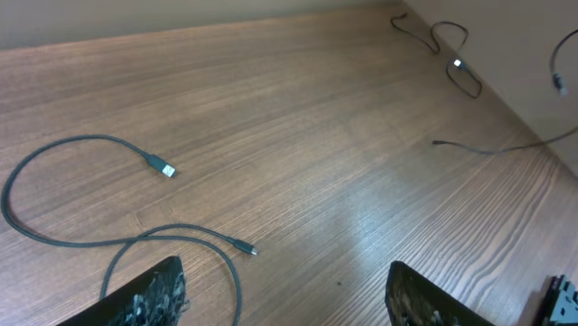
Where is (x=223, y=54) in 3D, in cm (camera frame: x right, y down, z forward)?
(-11.6, -19.3, 54.0)

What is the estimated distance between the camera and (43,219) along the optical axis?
31.7 cm

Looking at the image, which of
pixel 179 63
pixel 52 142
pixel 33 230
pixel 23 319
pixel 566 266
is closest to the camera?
pixel 23 319

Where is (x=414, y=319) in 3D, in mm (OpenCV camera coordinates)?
(32, 40, 76)

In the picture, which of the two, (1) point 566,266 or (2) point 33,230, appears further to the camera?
(1) point 566,266

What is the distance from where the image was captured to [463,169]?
627 millimetres

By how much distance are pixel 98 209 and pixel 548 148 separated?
3.416 feet

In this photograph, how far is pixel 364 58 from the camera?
2.307 feet

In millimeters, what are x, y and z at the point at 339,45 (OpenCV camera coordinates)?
(114, -266, 690)

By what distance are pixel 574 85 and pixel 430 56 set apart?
0.345 m

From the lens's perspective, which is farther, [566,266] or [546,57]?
[546,57]

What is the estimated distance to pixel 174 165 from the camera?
15.79 inches

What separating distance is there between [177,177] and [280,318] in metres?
0.216

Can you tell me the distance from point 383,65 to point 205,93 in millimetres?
444

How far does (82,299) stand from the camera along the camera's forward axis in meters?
0.295

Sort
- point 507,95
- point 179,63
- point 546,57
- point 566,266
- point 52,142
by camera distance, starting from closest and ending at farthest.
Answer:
1. point 52,142
2. point 179,63
3. point 566,266
4. point 546,57
5. point 507,95

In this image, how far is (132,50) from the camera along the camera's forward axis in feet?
1.545

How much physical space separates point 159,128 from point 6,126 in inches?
6.47

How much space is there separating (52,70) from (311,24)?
50.2 centimetres

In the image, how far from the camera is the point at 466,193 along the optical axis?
59.3 centimetres

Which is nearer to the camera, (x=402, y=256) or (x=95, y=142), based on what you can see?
(x=95, y=142)

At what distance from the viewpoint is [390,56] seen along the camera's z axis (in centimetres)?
75.2

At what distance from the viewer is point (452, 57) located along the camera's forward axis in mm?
880
